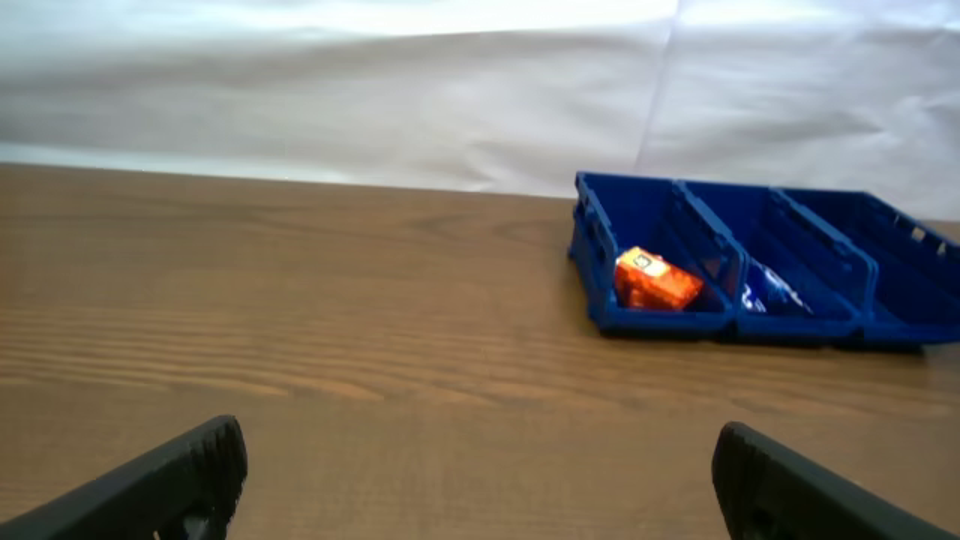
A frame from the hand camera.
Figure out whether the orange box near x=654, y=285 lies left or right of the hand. Right.
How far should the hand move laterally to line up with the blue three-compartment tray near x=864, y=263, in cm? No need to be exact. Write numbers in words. Twenty-eight centimetres right.
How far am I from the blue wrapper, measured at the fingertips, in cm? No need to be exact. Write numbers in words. Thirty-nine centimetres.
